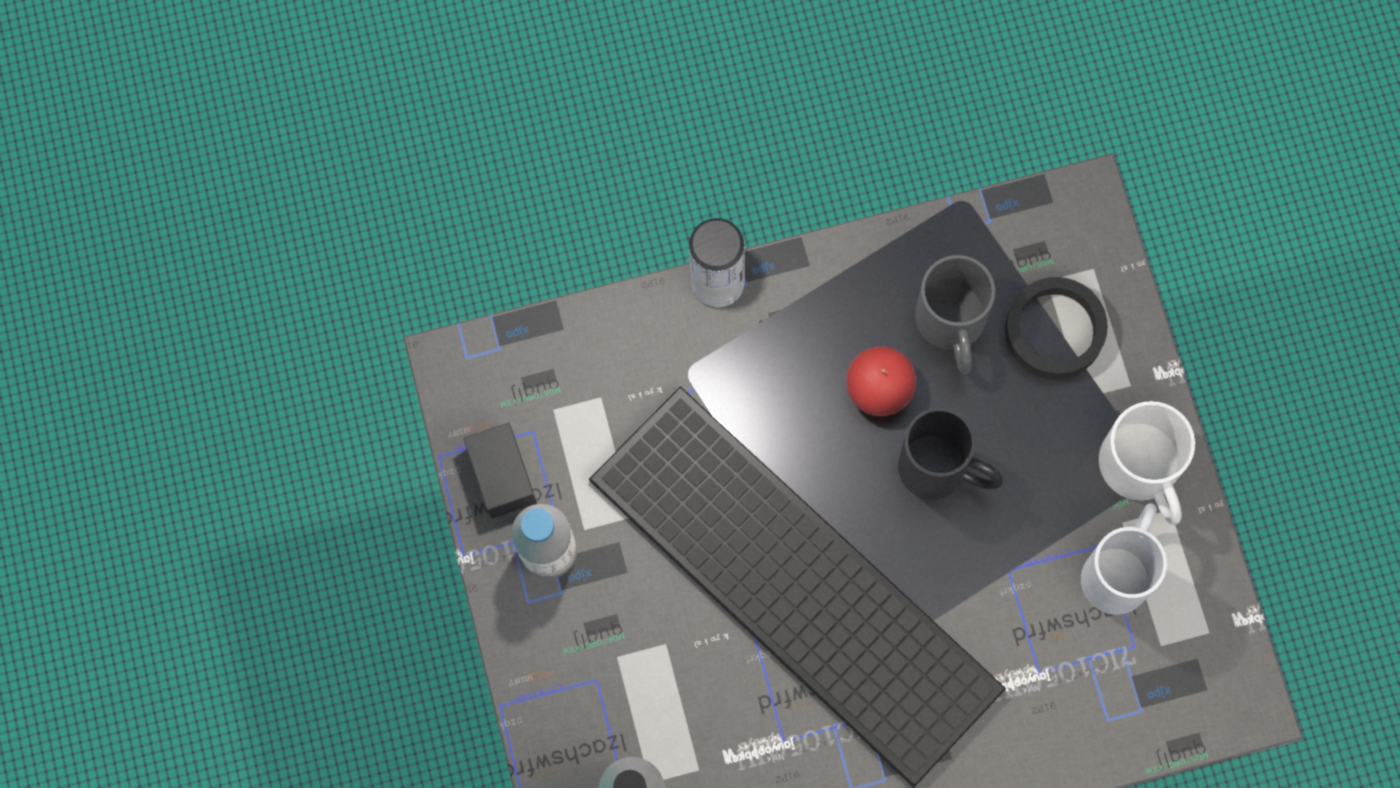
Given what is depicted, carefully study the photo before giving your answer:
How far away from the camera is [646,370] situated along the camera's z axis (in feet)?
8.071

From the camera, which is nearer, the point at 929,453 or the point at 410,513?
the point at 929,453

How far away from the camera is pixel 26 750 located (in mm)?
3301

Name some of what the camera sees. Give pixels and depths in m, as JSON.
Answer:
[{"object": "mug", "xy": [955, 305], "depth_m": 2.466}]

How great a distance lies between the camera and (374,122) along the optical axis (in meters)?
3.509

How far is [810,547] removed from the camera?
94.35 inches

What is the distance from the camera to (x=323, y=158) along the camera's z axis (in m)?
3.497

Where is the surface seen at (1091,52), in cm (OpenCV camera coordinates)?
(55.7, -48.6, 351.5)

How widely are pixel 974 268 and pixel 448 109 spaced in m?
1.304

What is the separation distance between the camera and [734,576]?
2.394 metres

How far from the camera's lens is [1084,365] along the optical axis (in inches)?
95.59

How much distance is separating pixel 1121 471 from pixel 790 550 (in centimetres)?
32.7

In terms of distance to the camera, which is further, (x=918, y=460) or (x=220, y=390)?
(x=220, y=390)

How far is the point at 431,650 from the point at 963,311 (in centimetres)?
114.5

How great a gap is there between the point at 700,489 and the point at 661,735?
0.241 metres

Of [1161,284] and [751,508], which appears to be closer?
[751,508]

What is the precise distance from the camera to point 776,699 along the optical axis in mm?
2378

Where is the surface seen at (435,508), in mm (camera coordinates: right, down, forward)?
(-361, 156, 3371)
